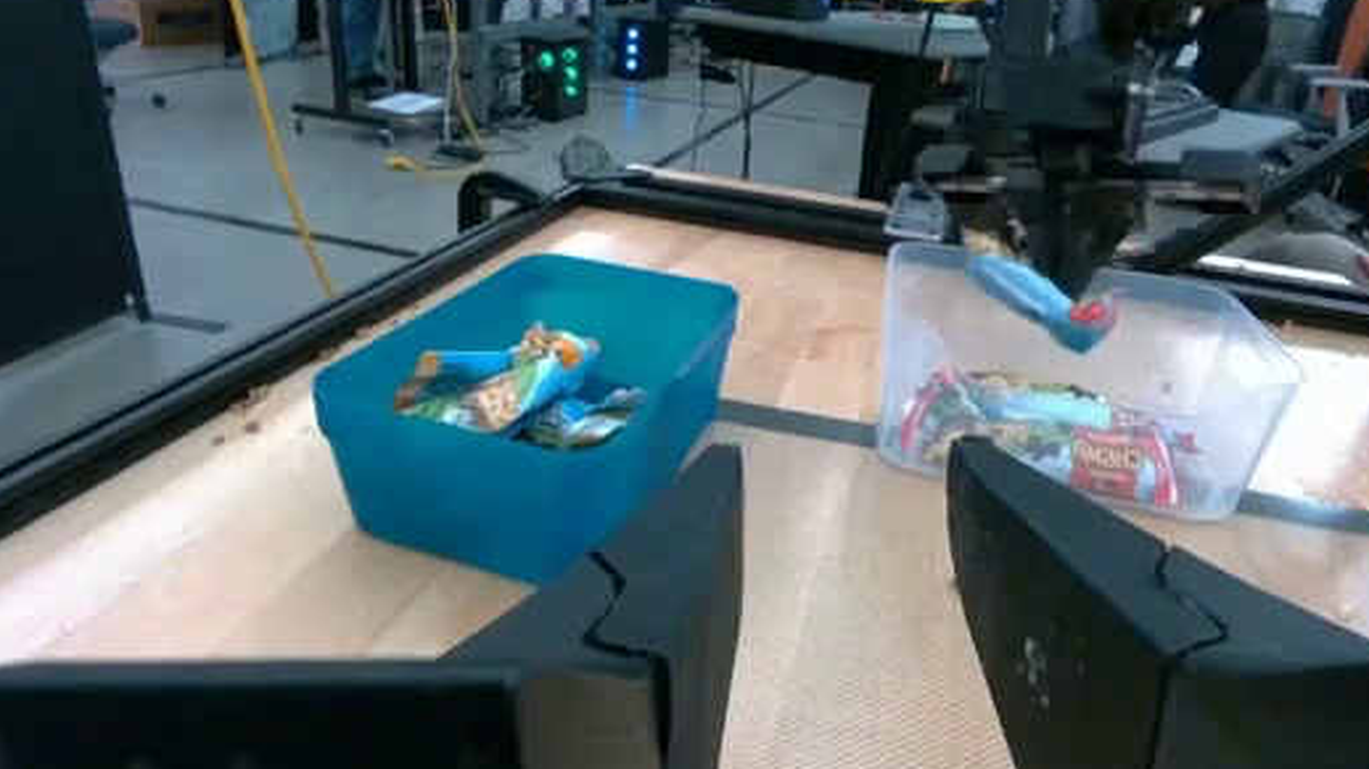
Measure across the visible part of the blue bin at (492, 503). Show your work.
Physical size ≈ 20.0 cm
Edges: (358, 519), (735, 306)
Size in the image = √((735 − 358)² + (519 − 306)²) = 433 px
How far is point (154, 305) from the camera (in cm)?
231.5
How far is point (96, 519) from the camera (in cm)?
33.4
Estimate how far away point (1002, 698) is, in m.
0.088
